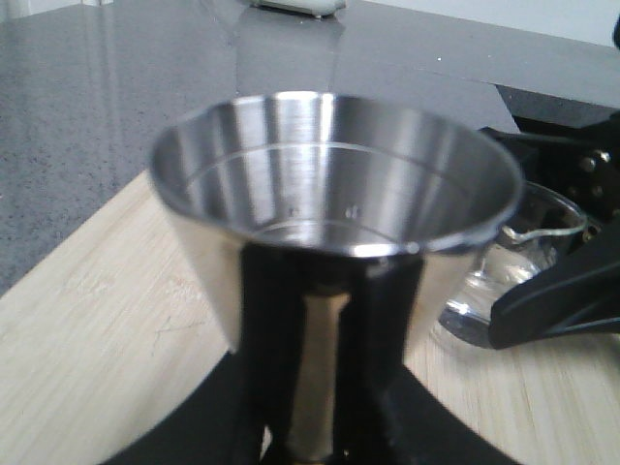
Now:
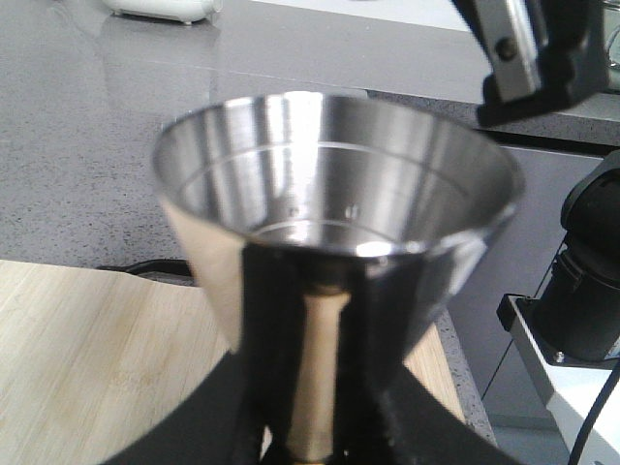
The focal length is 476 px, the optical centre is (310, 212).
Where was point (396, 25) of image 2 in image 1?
[521, 32]
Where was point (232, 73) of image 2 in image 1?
[361, 60]
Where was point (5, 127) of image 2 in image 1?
[172, 84]
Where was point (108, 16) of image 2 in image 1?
[247, 7]
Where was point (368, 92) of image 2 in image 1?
[497, 87]
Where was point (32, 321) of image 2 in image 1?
hidden
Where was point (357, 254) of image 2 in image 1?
moved
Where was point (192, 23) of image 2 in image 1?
[322, 17]
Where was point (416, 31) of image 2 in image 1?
[542, 38]
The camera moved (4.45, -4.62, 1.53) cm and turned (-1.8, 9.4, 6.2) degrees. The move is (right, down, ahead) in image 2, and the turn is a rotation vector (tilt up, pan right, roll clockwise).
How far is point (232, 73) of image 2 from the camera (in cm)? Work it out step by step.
Same point in image 1: (361, 60)
Lens distortion: small
Corrected for the turn = (361, 60) rotated by (1.8, -9.4, -6.2) degrees = (265, 43)
Disparity in x = 265 - 232 = 33 px
Pixels from centre = 265 - 310 = -45 px
Depth = (focal length · move right - pixels from centre · move ahead) / disparity = (476 · 4.45 - (-45) · 1.53) / 33 = (2118.2 - (-68.85)) / 33 = 2187.05 / 33 = 66.3 cm
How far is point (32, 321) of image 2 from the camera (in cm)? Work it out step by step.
Same point in image 1: hidden, so can't triangulate
Depth by eye ≈ 23.4 cm
